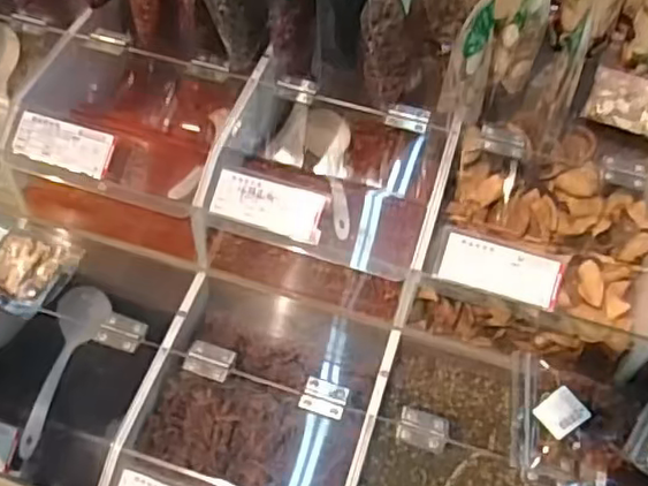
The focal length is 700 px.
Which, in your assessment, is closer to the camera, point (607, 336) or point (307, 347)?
point (607, 336)

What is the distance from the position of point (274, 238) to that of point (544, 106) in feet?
0.872

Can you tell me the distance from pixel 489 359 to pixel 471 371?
3.5 cm

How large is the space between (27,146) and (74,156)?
0.045 meters

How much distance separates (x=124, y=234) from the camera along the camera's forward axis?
0.841m

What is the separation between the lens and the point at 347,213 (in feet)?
2.179

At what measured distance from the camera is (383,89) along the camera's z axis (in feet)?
2.144

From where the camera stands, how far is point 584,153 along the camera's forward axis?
2.265ft

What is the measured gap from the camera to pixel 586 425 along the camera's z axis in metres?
0.591

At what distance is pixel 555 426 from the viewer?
58.3 cm

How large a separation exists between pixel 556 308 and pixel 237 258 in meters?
0.285

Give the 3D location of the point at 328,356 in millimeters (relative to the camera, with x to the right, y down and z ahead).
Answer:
(4, 110, 673)

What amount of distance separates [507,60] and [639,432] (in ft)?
1.098

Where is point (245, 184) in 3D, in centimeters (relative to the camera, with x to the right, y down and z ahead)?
(-6.9, -5.0, 61.0)

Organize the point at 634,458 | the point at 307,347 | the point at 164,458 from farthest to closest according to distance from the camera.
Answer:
1. the point at 307,347
2. the point at 164,458
3. the point at 634,458

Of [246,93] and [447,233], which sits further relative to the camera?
[246,93]

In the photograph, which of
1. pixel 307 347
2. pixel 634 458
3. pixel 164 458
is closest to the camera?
pixel 634 458

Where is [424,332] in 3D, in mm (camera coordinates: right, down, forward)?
(94, 84, 661)

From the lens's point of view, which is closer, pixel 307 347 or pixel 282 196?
pixel 282 196

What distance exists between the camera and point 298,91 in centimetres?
67.4

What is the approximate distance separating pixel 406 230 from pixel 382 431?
187 millimetres

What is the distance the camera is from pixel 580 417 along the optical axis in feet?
1.911

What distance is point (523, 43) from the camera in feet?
2.048
